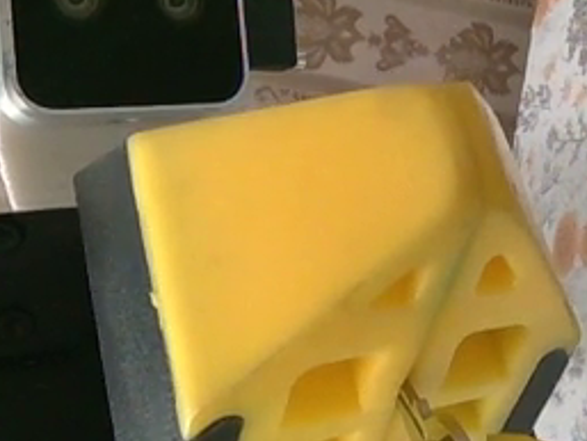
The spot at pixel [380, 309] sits 8.8 centimetres from the camera.
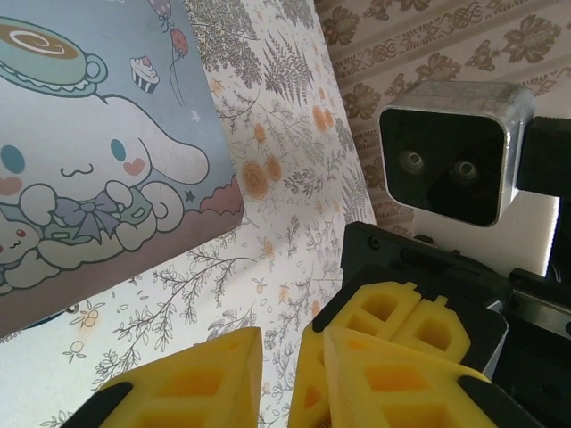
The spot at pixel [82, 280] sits 10.9 centimetres from the camera.
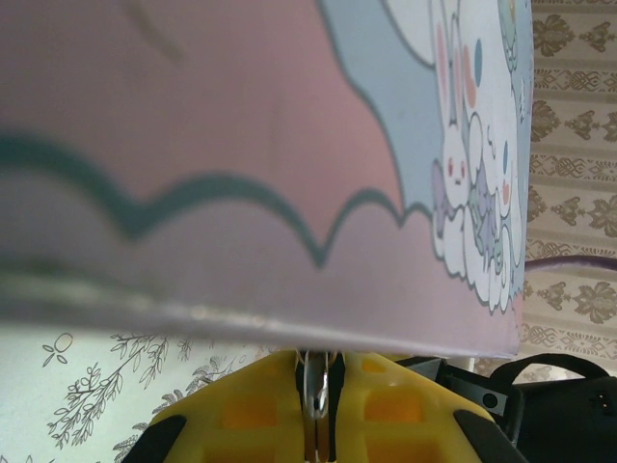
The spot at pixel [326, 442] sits 7.0 centimetres from the camera.
